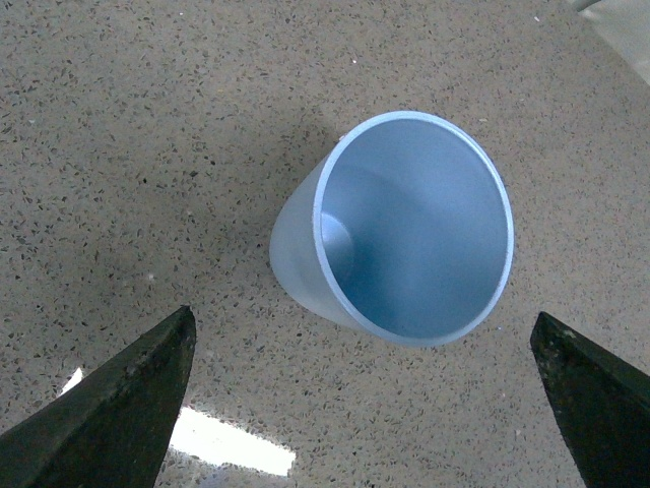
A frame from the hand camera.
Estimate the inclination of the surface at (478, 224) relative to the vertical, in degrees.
5

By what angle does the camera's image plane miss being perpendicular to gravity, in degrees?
24

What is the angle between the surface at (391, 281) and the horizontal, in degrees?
85

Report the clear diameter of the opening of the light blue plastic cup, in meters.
0.07

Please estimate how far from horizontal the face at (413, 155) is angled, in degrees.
89

